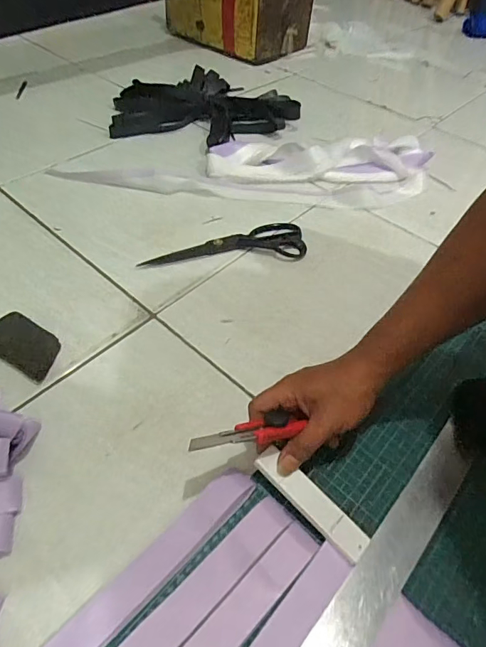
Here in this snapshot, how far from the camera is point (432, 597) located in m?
0.36

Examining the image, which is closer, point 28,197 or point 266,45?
point 28,197

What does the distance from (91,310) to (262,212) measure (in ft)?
1.03

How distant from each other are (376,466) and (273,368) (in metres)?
0.15

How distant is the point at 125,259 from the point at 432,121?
31.57 inches

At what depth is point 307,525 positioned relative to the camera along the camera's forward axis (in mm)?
382

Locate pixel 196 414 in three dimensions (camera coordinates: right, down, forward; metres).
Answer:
(-0.049, 0.096, 0.462)

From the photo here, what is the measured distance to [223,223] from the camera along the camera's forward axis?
66.5 cm

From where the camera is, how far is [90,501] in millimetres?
400

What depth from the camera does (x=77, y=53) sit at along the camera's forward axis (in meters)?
1.17

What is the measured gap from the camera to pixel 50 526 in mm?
384

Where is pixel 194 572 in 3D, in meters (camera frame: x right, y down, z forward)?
(-0.039, 0.202, 0.359)

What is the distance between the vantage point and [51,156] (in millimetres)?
755

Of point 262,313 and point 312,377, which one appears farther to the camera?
point 262,313

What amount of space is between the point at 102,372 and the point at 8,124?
24.02 inches

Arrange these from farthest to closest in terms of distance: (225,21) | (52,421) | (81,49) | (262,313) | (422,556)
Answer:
(81,49) > (225,21) > (262,313) > (52,421) > (422,556)

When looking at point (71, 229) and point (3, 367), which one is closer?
point (3, 367)

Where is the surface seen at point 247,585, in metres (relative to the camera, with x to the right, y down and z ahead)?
(0.004, 0.208, 0.352)

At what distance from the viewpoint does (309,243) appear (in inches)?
25.25

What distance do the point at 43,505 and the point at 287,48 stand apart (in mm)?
1227

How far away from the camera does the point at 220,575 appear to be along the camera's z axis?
14.06 inches

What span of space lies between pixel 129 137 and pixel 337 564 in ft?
2.53

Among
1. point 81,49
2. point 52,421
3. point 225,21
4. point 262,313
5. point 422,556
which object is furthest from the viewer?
point 81,49
